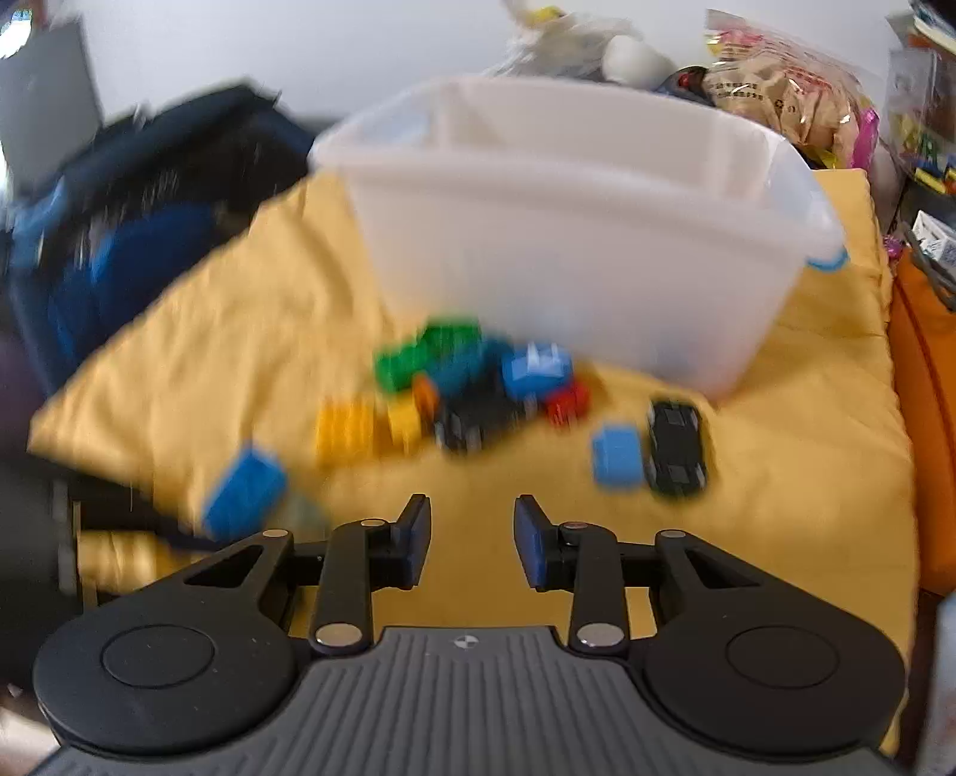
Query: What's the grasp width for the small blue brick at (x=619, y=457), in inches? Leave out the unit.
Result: 1.0
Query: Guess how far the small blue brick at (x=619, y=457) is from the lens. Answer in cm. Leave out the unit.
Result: 20.6
